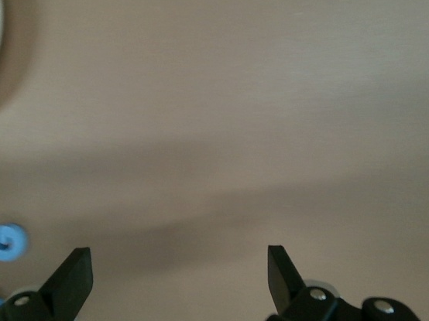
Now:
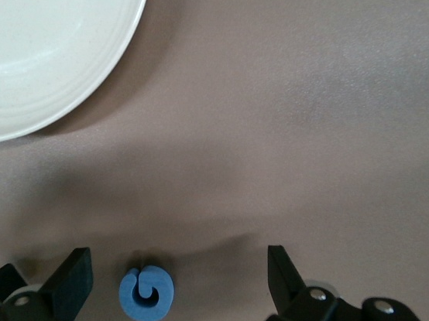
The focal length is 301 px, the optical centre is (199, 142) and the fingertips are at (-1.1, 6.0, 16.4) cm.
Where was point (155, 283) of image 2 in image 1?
[12, 235]
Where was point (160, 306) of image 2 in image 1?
[13, 250]
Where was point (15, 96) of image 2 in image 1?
out of view
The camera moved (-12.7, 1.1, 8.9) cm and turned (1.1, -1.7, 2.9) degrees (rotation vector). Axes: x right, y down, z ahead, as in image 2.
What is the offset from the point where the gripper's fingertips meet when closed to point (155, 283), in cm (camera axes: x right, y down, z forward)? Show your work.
Match in image 1: (12, 235)
Lens distortion: small
Without the rotation = (12, 235) rotated by (-1.1, 1.7, -2.9) degrees = (28, 249)
Disparity in x = 28 − 155 = -127 px
Pixels from centre = 28 − 199 = -171 px
Depth = (focal length × move right − pixels from centre × move ahead) ÷ disparity = (301 × (-12.7) − (-171) × 8.9) ÷ (-127) = (-3822.7 − (-1521.9)) ÷ (-127) = -2300.8 ÷ (-127) = 18.1 cm
Right of the camera = (x − centre x) × depth ÷ focal length = (155 − 199) × 18.1 ÷ 301 = -2.6 cm
Down from the camera = (y − centre y) × depth ÷ focal length = (283 − 142) × 18.1 ÷ 301 = 8.5 cm
From the fingertips = (right, down, depth) − fingertips = (-2.6, 8.5, 18.1) − (-1.1, 6.0, 16.4) = (-1.5, 2.5, 1.7) cm
Between the fingers? no
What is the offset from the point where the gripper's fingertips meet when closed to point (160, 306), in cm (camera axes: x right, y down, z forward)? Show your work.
Match in image 1: (13, 250)
Lens distortion: small
Without the rotation = (13, 250) rotated by (-1.1, 1.7, -2.9) degrees = (30, 264)
Disparity in x = 30 − 160 = -130 px
Pixels from centre = 30 − 199 = -169 px
Depth = (focal length × move right − pixels from centre × move ahead) ÷ disparity = (301 × (-12.7) − (-169) × 8.9) ÷ (-130) = (-3822.7 − (-1504.1)) ÷ (-130) = -2318.6 ÷ (-130) = 17.8 cm
Right of the camera = (x − centre x) × depth ÷ focal length = (160 − 199) × 17.8 ÷ 301 = -2.3 cm
Down from the camera = (y − centre y) × depth ÷ focal length = (306 − 142) × 17.8 ÷ 301 = 9.7 cm
From the fingertips = (right, down, depth) − fingertips = (-2.3, 9.7, 17.8) − (-1.1, 6.0, 16.4) = (-1.2, 3.7, 1.4) cm
Between the fingers? no
